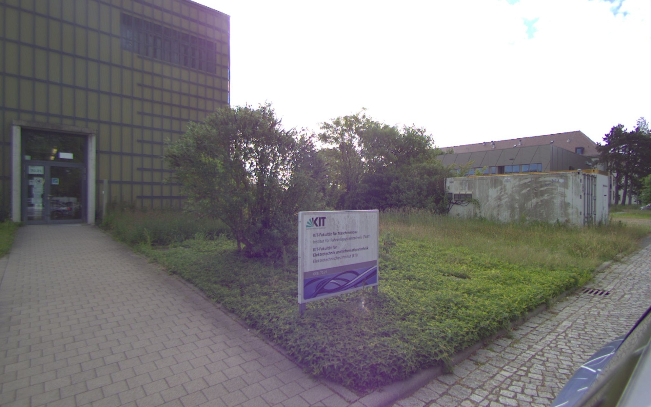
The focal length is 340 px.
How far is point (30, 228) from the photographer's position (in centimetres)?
1125

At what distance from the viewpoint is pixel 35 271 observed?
18.4 ft

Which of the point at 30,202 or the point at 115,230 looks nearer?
the point at 115,230

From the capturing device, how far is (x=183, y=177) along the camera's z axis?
20.7 ft

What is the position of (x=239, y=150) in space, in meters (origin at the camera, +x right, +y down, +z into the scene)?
(-1.69, -0.97, 6.96)

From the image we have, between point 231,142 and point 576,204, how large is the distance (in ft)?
46.2

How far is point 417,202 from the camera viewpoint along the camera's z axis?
17477 mm

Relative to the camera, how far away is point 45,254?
277 inches

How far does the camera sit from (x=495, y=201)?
16087mm

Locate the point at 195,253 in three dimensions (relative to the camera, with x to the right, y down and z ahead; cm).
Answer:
(-267, 110, 715)

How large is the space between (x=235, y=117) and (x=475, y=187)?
14.4 metres

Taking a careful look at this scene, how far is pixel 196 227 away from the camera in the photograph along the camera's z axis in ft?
30.0

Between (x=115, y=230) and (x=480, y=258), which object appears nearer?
(x=480, y=258)

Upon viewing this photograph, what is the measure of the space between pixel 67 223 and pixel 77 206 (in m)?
0.77

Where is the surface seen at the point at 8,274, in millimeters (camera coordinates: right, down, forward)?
(-5008, 1157, 5393)

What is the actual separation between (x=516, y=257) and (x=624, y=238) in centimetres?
518

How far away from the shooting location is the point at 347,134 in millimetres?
21399

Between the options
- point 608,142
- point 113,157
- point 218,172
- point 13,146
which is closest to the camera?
point 218,172

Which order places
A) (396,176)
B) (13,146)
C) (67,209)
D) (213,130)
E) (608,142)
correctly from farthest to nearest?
(608,142) > (396,176) > (67,209) > (13,146) > (213,130)

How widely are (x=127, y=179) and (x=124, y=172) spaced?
274 millimetres

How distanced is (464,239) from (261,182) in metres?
6.52

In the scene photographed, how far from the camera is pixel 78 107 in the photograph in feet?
43.6

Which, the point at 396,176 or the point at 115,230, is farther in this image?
the point at 396,176
